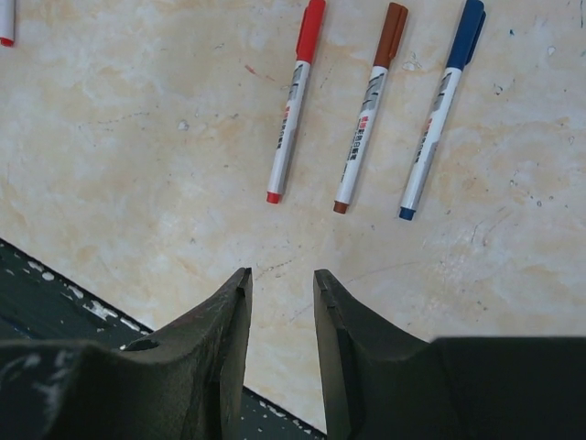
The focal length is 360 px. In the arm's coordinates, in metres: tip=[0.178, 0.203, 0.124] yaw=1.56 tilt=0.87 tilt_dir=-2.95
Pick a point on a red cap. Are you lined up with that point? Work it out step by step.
Red cap: pixel (316, 17)
Going straight down, the gripper lands at: (323, 247)
Gap right in the image ≈ -0.003 m
Gap up in the image ≈ 0.156 m
Image right, in the arm's axes = (cos(yaw), sin(yaw)) = (cos(1.56), sin(1.56)) = (0.011, 1.000)
Image up, in the arm's axes = (-sin(yaw), cos(yaw)) = (-1.000, 0.011)
Move = gap right * image right + gap up * image up = -0.003 * (0.011, 1.000) + 0.156 * (-1.000, 0.011) = (-0.156, -0.001) m
Goal = tip + move = (0.178, 0.203) + (-0.156, -0.001) = (0.022, 0.202) m
Distance to move = sqrt((-0.156)^2 + (-0.001)^2) = 0.156 m
Lined up (within 0.02 m)? 0.156 >= 0.02, so no
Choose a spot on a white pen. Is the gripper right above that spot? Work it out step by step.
White pen: pixel (472, 16)
Going straight down, the gripper lands at: (323, 247)
Gap right in the image ≈ 0.095 m
Gap up in the image ≈ 0.146 m
Image right, in the arm's axes = (cos(yaw), sin(yaw)) = (cos(1.56), sin(1.56)) = (0.011, 1.000)
Image up, in the arm's axes = (-sin(yaw), cos(yaw)) = (-1.000, 0.011)
Move = gap right * image right + gap up * image up = 0.095 * (0.011, 1.000) + 0.146 * (-1.000, 0.011) = (-0.145, 0.097) m
Goal = tip + move = (0.178, 0.203) + (-0.145, 0.097) = (0.033, 0.300) m
Distance to move = sqrt((-0.145)^2 + 0.097^2) = 0.174 m
Lined up (within 0.02 m)? 0.174 >= 0.02, so no
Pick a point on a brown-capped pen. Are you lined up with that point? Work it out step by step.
Brown-capped pen: pixel (396, 27)
Going straight down, the gripper lands at: (323, 247)
Gap right in the image ≈ 0.049 m
Gap up in the image ≈ 0.144 m
Image right, in the arm's axes = (cos(yaw), sin(yaw)) = (cos(1.56), sin(1.56)) = (0.011, 1.000)
Image up, in the arm's axes = (-sin(yaw), cos(yaw)) = (-1.000, 0.011)
Move = gap right * image right + gap up * image up = 0.049 * (0.011, 1.000) + 0.144 * (-1.000, 0.011) = (-0.143, 0.051) m
Goal = tip + move = (0.178, 0.203) + (-0.143, 0.051) = (0.035, 0.254) m
Distance to move = sqrt((-0.143)^2 + 0.051^2) = 0.152 m
Lined up (within 0.02 m)? 0.152 >= 0.02, so no
